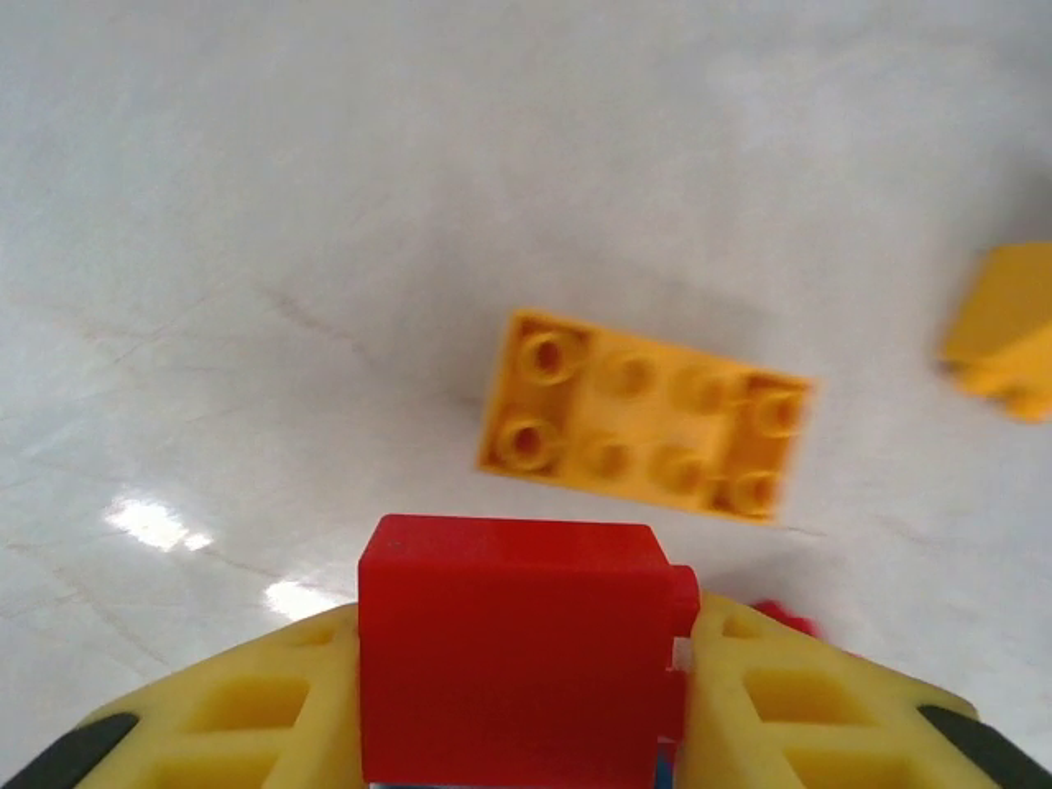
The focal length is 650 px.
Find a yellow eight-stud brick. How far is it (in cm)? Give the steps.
Location: (646, 415)
Endpoints: (626, 498), (664, 342)
Apparent size = sqrt((664 - 626)**2 + (498 - 342)**2) = 161 px
Physical size ~ 3.1 cm
Depth = focal length * physical size / apparent size = 650 * 3.1 / 161 = 12.5 cm
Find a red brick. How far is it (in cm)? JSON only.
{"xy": [510, 641], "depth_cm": 7.2}
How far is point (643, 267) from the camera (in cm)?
13.9
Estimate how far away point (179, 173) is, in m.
0.120
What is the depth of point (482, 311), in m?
0.135
